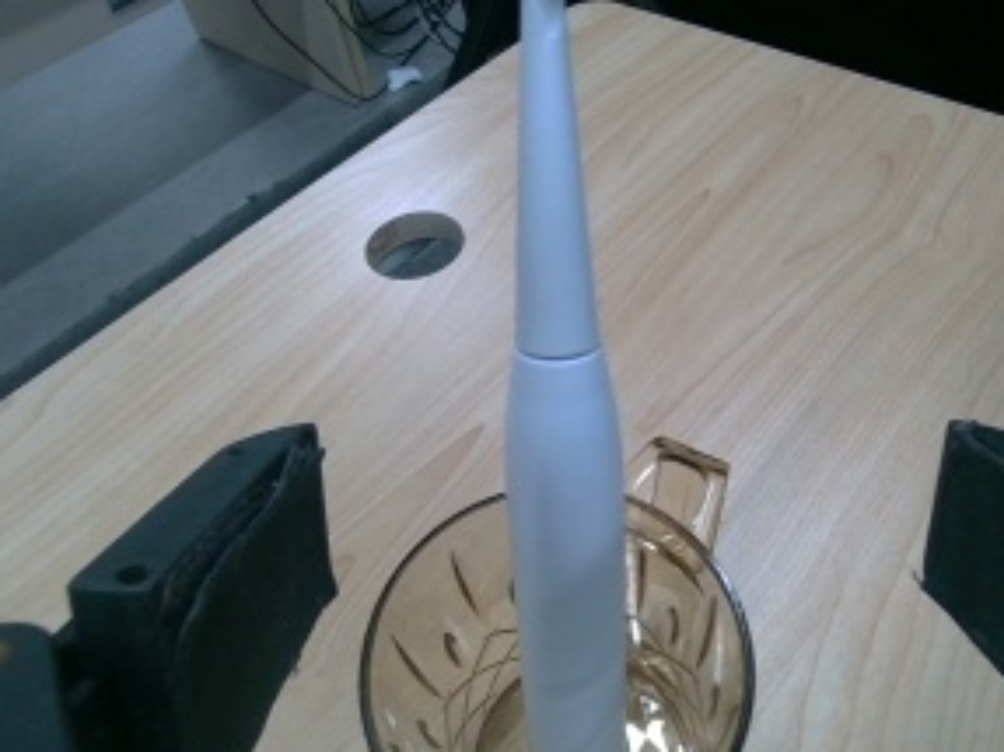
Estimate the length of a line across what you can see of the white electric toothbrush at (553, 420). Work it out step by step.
Real span: about 2.0 cm
Edges: (508, 423), (616, 417)
Span in pixels = sqrt((616 - 508)^2 + (423 - 417)^2) = 108 px
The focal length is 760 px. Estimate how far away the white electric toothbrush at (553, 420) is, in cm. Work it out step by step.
Distance = focal length * real span / span in pixels = 760 * 2.0 / 108 = 14.1 cm
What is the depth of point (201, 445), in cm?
31.4
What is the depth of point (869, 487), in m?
0.274
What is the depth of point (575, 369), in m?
0.132
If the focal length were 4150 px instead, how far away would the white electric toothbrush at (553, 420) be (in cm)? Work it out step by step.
Distance = focal length * real span / span in pixels = 4150 * 2.0 / 108 = 76.9 cm
